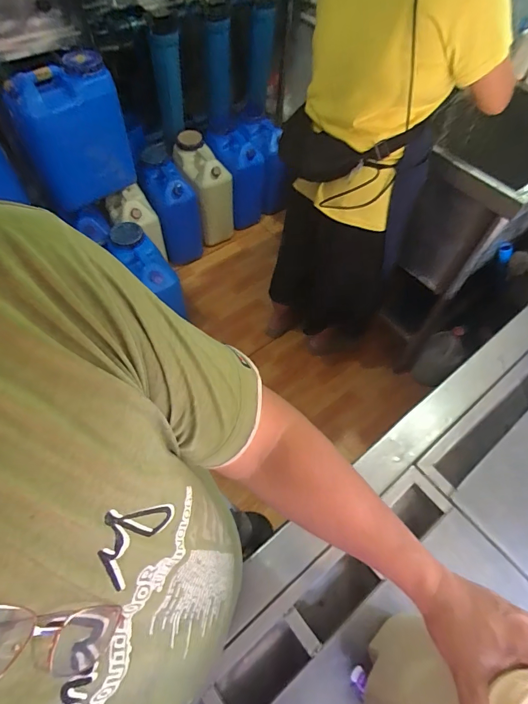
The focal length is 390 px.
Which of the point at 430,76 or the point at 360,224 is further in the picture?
the point at 360,224

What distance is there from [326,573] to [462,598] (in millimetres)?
413

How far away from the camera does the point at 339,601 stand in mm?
731

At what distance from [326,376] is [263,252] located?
73.9cm

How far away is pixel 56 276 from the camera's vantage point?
0.663 ft

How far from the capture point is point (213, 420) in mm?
292

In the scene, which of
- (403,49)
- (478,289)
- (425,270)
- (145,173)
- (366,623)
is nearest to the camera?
(366,623)

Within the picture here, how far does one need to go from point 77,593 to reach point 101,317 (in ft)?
0.518

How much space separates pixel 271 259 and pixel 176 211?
517mm

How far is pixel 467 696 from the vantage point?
12.35 inches

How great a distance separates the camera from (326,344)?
161.1cm

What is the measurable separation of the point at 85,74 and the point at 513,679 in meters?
1.577

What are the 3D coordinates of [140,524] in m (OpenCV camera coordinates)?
(-0.079, 0.111, 0.249)

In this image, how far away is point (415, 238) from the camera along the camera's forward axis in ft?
3.917

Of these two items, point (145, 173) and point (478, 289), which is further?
point (145, 173)

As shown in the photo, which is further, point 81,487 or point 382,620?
point 382,620

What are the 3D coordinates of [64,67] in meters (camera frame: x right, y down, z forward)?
(-0.606, -0.865, 1.172)

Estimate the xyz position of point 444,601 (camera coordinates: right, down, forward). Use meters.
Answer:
(0.164, 0.227, 0.351)

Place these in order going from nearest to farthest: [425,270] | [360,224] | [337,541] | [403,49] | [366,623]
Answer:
[337,541], [366,623], [403,49], [360,224], [425,270]

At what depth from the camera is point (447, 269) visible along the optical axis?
1186 mm

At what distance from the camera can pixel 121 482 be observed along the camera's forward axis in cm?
22.7

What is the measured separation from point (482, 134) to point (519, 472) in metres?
1.012

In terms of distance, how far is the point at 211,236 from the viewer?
1924 millimetres
